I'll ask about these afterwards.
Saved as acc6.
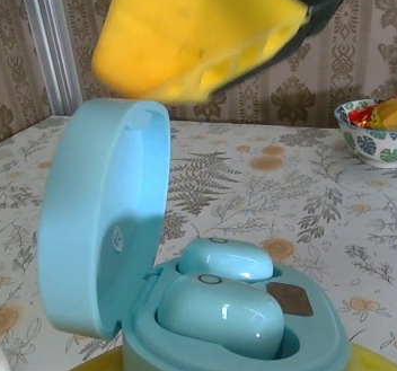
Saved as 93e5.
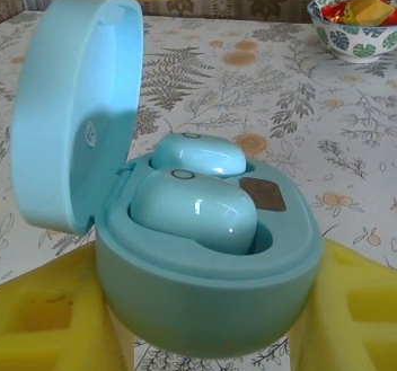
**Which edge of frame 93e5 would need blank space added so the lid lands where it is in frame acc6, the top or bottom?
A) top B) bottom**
A

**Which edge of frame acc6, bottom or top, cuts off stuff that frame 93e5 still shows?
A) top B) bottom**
B

